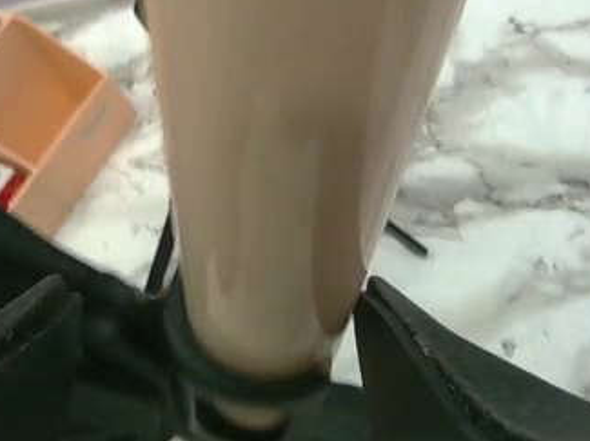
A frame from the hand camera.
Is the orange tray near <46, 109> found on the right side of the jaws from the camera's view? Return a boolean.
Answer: false
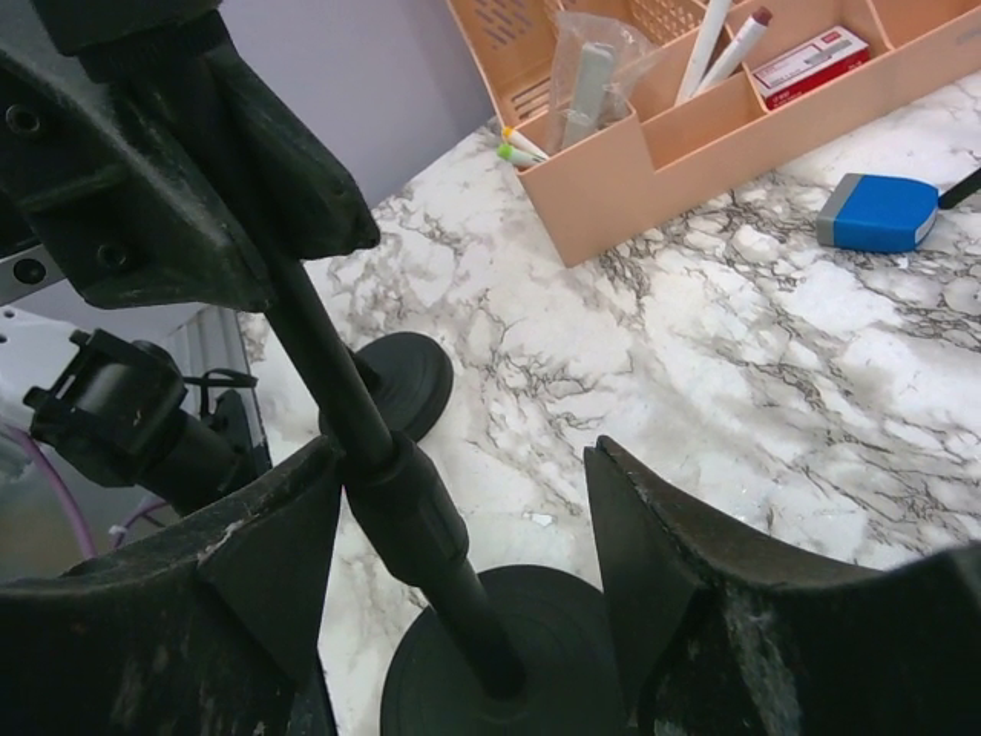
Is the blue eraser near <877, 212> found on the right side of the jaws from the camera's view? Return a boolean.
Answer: true
